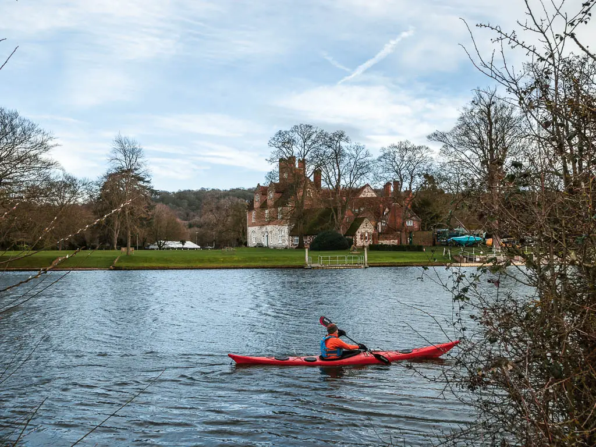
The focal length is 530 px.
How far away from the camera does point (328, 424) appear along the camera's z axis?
8367mm

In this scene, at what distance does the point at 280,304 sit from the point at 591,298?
60.8 ft

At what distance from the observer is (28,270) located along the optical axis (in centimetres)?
3866

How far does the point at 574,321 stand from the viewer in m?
3.96

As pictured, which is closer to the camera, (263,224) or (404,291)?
(404,291)

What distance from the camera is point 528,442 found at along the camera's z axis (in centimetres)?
375

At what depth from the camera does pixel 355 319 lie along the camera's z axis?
18188mm

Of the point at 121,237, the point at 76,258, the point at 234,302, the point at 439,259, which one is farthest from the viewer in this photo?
the point at 121,237

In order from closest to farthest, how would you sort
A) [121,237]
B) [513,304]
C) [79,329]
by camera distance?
[513,304] < [79,329] < [121,237]

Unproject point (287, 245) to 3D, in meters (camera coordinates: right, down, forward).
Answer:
(-1.42, 2.95, 70.25)

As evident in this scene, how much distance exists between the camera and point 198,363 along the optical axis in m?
12.3

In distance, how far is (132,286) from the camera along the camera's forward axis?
29.7m

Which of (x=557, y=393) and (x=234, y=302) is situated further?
(x=234, y=302)

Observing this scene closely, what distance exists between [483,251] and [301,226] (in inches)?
2182

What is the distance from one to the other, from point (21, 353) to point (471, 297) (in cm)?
1256

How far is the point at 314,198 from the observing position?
59.8 metres

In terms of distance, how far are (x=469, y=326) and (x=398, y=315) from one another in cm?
402

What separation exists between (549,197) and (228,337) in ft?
41.0

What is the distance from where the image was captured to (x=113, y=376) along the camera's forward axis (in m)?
11.2

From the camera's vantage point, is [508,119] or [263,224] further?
[263,224]

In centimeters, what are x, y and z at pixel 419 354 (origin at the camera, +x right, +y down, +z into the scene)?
(279, 300, 1217)

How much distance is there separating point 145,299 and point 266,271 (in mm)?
16558

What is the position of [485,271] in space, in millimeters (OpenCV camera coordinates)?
(1661, 426, 4730)
